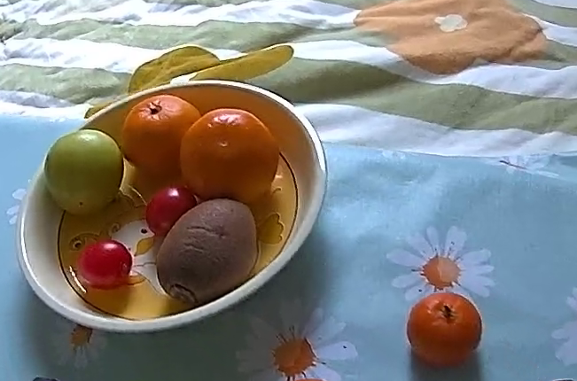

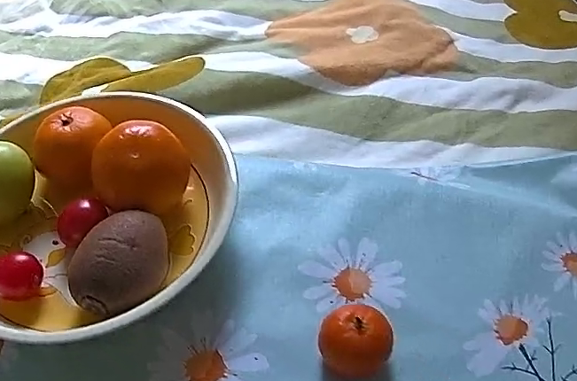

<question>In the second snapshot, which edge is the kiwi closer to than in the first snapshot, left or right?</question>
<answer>left</answer>
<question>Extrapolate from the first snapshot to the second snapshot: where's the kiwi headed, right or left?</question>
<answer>left</answer>
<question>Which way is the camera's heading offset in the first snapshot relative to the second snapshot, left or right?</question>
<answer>left</answer>
